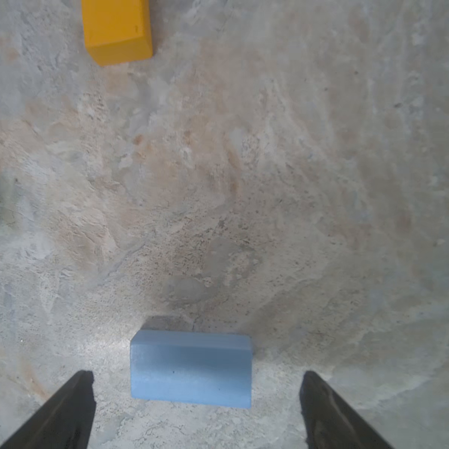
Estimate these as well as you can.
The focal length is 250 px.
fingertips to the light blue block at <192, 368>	2.6 cm
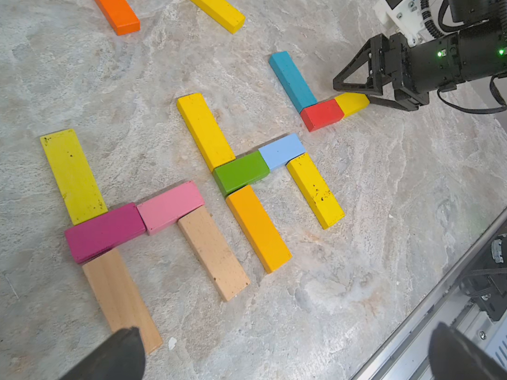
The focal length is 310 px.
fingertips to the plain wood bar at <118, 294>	23.0 cm
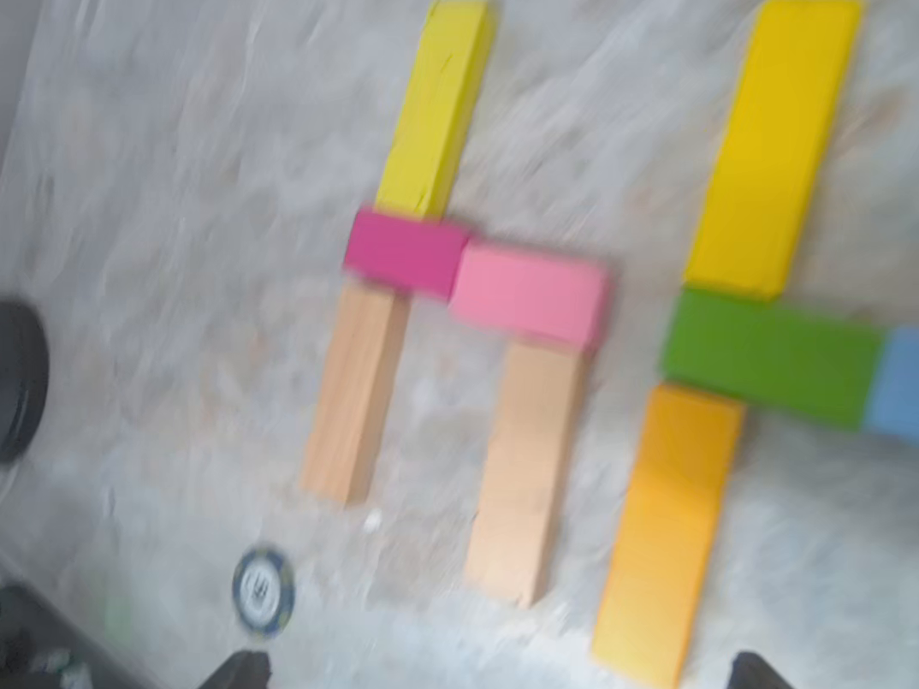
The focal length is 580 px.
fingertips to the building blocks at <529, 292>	14.8 cm
